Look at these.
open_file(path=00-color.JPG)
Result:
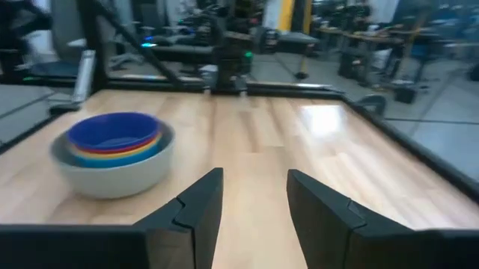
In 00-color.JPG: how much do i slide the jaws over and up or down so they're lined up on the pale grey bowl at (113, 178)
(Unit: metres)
left by 0.156, then down by 0.090
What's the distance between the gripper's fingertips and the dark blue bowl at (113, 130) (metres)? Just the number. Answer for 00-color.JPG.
0.328
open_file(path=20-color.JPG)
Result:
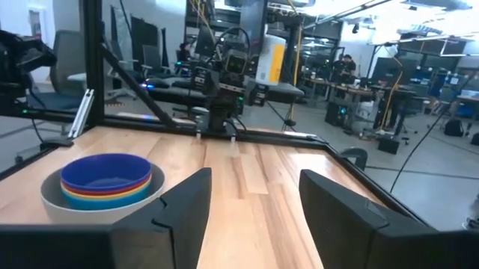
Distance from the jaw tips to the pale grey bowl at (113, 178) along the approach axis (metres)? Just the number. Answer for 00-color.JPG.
0.153
